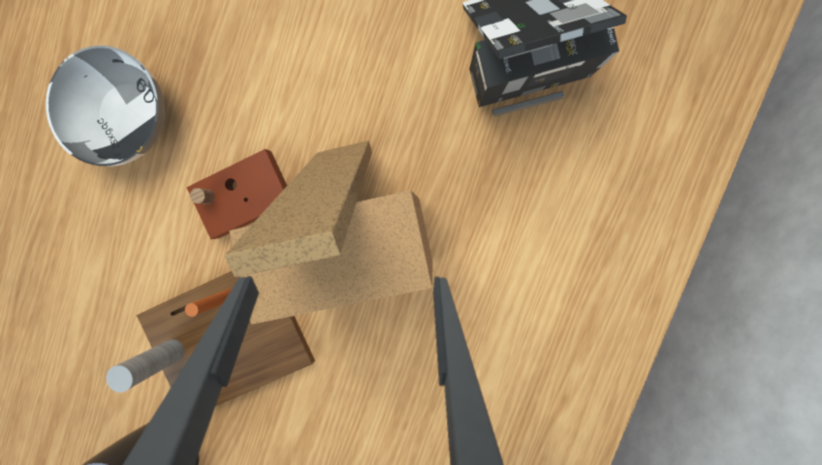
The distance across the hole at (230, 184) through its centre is 1 cm.
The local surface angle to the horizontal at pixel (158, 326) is 0°.
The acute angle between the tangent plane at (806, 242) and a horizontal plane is 90°.
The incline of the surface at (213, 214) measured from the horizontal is 0°.
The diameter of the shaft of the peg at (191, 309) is 1 cm.
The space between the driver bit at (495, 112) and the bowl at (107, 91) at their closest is 28 cm.
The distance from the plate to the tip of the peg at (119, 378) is 6 cm.
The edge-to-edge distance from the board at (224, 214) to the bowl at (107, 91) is 4 cm.
